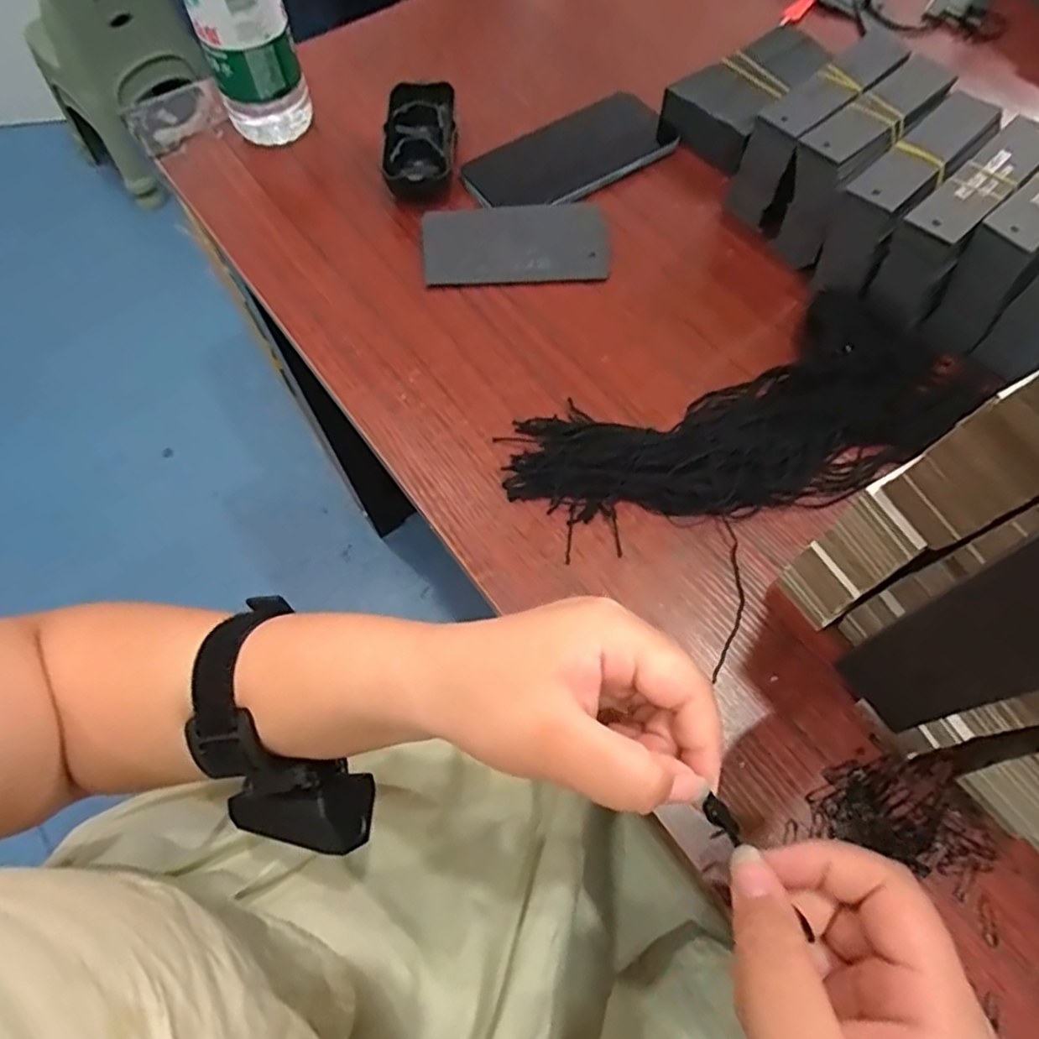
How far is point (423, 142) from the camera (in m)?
0.490
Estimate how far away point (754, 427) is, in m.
0.372
